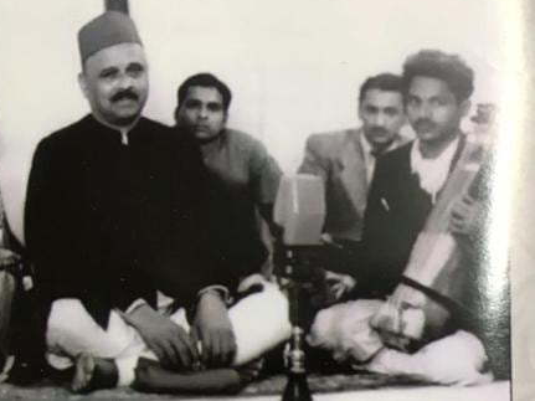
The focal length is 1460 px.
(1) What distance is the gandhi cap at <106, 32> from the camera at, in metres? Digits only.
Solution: 3.83
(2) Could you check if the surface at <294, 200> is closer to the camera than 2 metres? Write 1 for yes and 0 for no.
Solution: 0
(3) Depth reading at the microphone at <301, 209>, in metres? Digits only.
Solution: 3.71
